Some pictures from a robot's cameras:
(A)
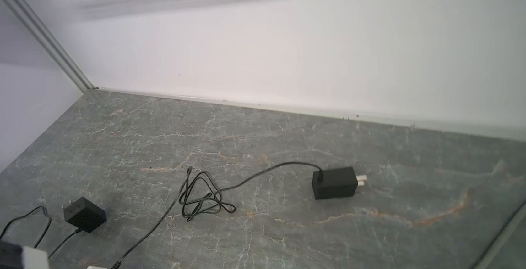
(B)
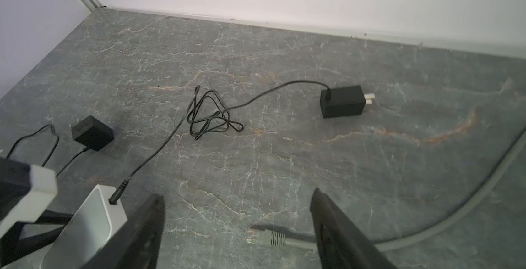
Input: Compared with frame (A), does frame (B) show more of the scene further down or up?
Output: Down
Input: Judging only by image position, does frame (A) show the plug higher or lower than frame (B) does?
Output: Lower
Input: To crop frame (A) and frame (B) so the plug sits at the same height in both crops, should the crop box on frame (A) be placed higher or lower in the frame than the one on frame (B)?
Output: Lower
